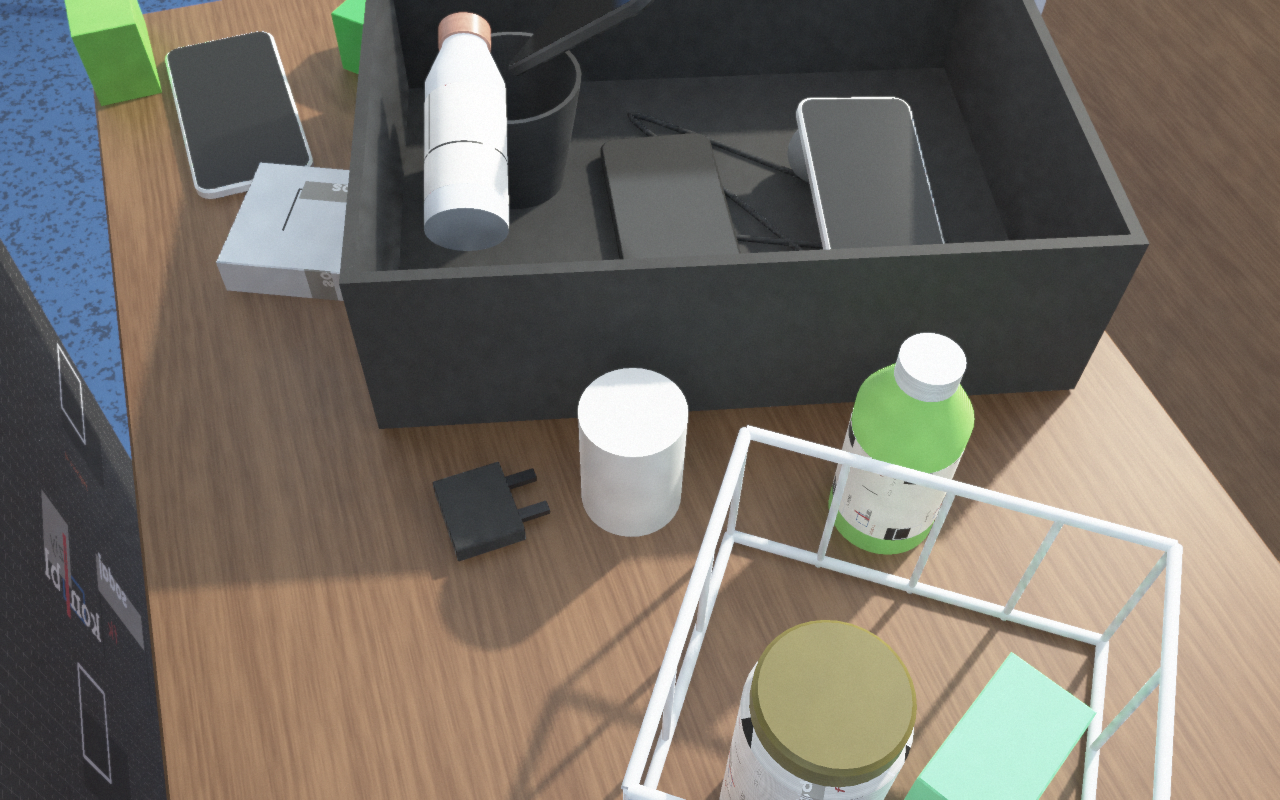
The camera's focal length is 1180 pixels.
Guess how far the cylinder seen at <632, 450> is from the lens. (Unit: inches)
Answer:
22.2
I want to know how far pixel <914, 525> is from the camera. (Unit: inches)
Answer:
23.5
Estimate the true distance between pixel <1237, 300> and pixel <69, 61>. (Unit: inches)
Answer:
72.8
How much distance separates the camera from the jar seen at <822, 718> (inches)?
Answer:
16.5
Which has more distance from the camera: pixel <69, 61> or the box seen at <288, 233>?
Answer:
pixel <69, 61>
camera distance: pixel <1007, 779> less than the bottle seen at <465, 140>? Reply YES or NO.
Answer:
YES
